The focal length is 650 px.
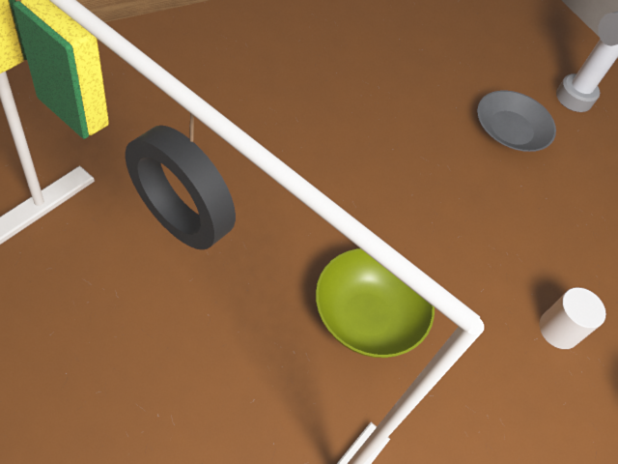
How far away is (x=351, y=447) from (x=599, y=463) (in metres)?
0.324

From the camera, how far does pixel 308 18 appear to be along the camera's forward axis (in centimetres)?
121.6

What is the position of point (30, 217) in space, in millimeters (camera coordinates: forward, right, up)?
(880, -375, 20)

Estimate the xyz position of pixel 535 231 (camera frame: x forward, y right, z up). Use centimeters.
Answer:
(102.3, 35.5, 0.1)

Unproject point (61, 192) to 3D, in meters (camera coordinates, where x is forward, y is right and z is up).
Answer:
(0.908, -0.344, 0.054)

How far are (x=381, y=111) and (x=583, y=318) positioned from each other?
47.1cm

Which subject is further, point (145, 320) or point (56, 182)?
point (56, 182)

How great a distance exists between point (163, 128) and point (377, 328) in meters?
0.467

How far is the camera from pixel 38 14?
512 millimetres

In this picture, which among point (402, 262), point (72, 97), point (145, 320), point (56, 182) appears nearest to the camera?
point (402, 262)

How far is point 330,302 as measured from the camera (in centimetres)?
88.2

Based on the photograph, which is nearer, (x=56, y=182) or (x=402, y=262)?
(x=402, y=262)

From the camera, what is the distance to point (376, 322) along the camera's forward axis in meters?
0.885

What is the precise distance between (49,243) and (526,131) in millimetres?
795

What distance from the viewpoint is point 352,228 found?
42.9 centimetres

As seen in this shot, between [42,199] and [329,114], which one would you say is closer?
[42,199]

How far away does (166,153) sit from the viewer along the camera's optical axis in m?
0.498

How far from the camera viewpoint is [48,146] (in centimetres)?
96.3

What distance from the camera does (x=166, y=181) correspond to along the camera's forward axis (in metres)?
0.581

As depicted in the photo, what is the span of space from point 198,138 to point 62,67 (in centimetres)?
49.6

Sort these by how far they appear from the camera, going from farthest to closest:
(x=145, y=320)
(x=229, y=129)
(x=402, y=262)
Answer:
(x=145, y=320)
(x=229, y=129)
(x=402, y=262)

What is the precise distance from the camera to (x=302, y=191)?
440 millimetres

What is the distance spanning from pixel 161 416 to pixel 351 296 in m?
0.295
